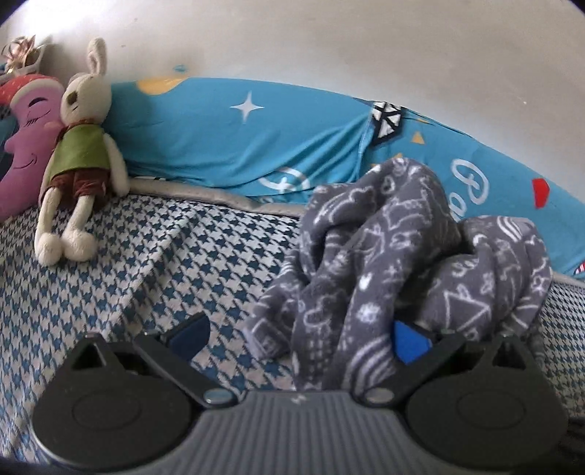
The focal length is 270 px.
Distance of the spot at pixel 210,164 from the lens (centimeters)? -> 39.2 centimeters.
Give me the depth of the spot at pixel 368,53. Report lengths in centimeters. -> 35.1 centimeters.
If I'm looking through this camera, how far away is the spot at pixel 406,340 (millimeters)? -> 107 millimeters.
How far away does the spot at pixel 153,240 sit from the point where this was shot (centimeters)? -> 30.9 centimeters.
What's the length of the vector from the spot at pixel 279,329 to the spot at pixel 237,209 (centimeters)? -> 22.4 centimeters.
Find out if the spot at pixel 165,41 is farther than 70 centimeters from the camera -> No.
